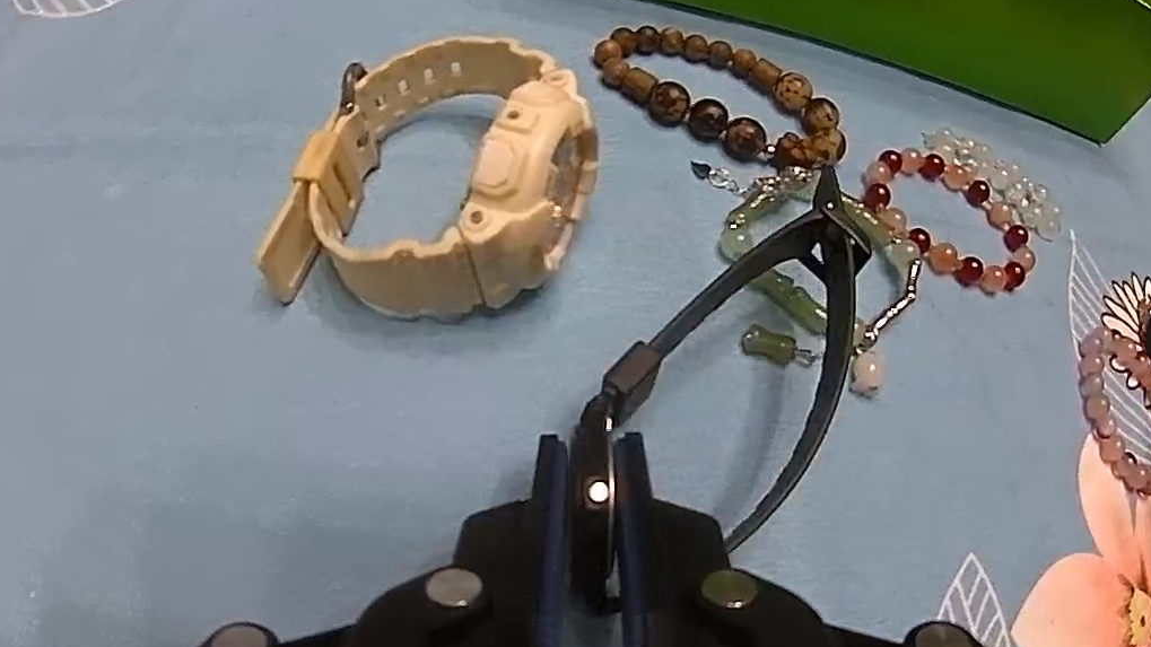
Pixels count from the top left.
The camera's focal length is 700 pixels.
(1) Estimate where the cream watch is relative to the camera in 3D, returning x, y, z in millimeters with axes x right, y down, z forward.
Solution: [-10, -18, 127]
